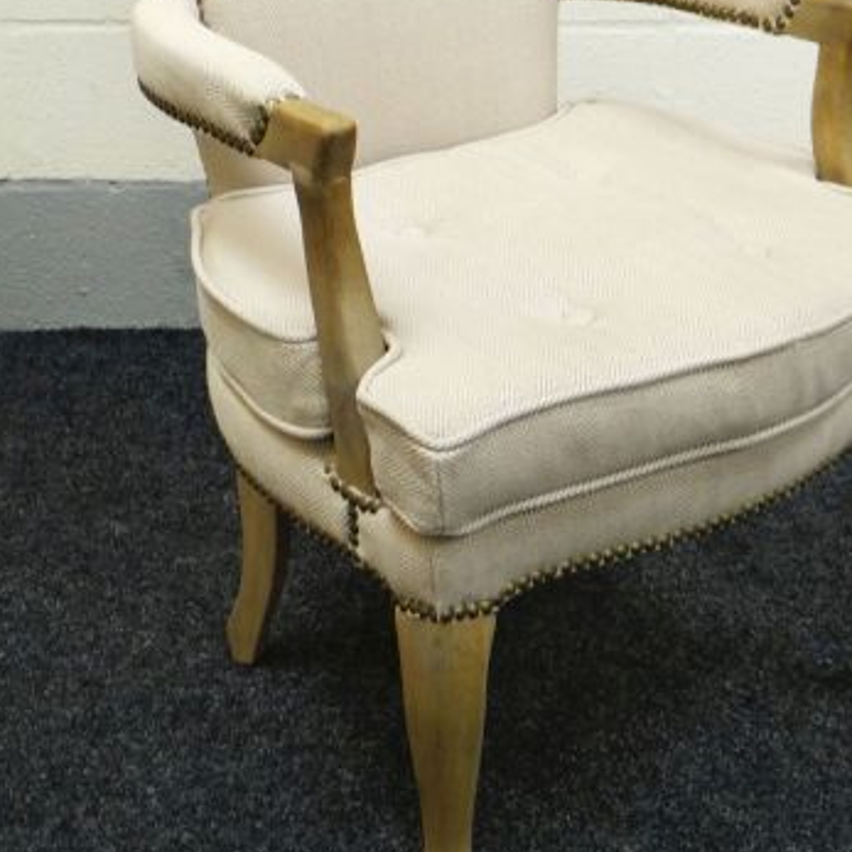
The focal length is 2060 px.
closer to camera (the upholstered armchair at (487, 207) vs the curved wooden arm at (330, 261)) - the curved wooden arm
the cabriole front leg at (445, 777) observed depth - 1.7 m
the seat cushion at (585, 308) z-depth - 1.7 m
